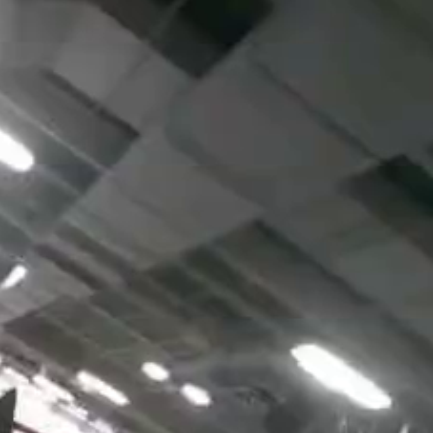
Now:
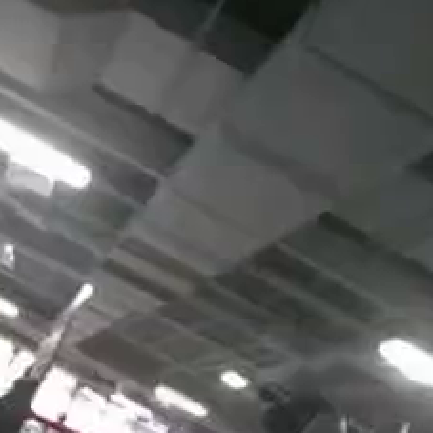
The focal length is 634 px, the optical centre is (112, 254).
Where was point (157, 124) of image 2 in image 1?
[103, 116]
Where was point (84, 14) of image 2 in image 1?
[42, 0]
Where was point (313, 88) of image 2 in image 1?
[255, 102]
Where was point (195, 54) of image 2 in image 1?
[147, 53]
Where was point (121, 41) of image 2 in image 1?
[75, 30]
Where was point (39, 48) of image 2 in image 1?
out of view
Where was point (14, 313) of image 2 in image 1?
out of view
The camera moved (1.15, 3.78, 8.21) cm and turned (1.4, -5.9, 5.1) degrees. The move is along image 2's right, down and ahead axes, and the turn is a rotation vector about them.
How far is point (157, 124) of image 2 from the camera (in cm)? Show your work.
Same point in image 1: (103, 116)
Lens distortion: small
Corrected for the turn = (103, 116) rotated by (-1.4, 5.9, -5.1) degrees = (157, 130)
Parallax in y = 130 - 124 = 6 px, too small to triangulate
Estimated depth ≈ 569.9 cm
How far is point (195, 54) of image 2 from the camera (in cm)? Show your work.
Same point in image 1: (147, 53)
Lens distortion: small
Corrected for the turn = (147, 53) rotated by (-1.4, 5.9, -5.1) degrees = (195, 63)
Parallax in y = 63 - 54 = 9 px, too small to triangulate
Estimated depth ≈ 449.6 cm
